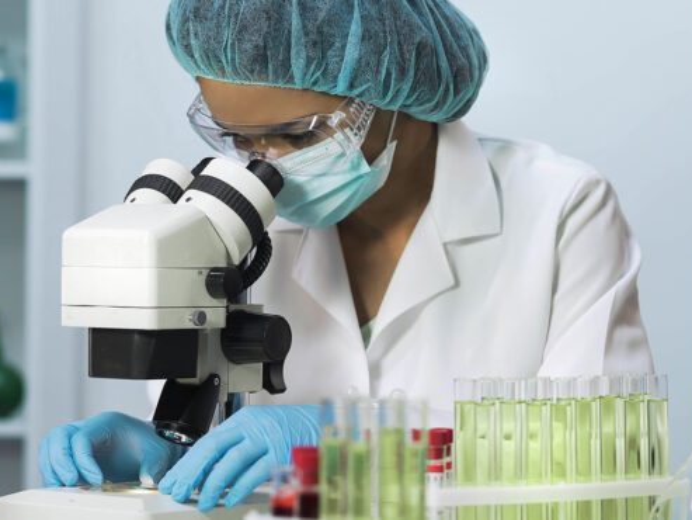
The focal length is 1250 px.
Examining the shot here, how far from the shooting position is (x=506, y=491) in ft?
3.29

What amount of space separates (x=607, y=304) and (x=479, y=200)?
0.31 metres

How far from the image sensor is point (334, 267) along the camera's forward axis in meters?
1.88

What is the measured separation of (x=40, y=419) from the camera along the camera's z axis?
2771 mm

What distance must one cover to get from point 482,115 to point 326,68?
1.18 m

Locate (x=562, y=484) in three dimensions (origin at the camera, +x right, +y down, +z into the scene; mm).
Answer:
(179, 185, 1031)

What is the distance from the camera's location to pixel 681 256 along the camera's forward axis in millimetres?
2674

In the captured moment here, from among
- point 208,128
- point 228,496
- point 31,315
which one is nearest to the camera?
point 228,496

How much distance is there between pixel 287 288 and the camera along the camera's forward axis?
6.30ft

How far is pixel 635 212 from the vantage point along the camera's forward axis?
8.81ft

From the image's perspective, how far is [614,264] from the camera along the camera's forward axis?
1.77m

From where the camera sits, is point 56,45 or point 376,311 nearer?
point 376,311

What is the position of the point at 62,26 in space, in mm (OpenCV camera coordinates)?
(-625, -515, 2772)

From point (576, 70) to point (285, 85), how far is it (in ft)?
4.01

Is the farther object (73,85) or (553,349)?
(73,85)

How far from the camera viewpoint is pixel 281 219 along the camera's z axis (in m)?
1.99

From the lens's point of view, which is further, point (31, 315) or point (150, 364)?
point (31, 315)

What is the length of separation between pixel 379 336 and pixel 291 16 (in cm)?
48

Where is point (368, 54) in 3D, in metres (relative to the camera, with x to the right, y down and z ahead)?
(0.03, -0.27, 1.64)

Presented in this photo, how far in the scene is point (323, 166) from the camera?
1.63 meters

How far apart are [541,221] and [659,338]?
3.16 ft

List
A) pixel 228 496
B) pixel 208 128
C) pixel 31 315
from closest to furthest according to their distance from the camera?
pixel 228 496
pixel 208 128
pixel 31 315

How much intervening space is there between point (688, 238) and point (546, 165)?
90cm
